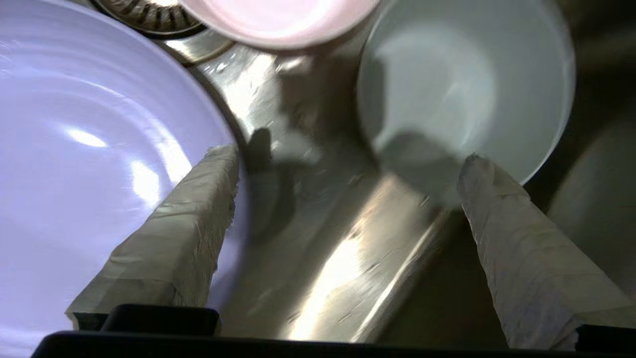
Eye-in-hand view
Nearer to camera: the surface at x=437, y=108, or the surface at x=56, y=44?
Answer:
the surface at x=56, y=44
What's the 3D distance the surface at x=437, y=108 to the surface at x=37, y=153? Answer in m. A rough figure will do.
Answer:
approx. 0.23 meters
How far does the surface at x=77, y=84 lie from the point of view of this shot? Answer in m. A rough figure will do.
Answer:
approx. 0.16 meters
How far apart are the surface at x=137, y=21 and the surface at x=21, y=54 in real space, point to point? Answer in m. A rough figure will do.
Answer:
approx. 0.05 meters
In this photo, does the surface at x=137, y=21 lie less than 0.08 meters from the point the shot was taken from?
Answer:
no
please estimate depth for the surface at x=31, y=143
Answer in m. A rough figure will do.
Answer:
approx. 0.16 meters
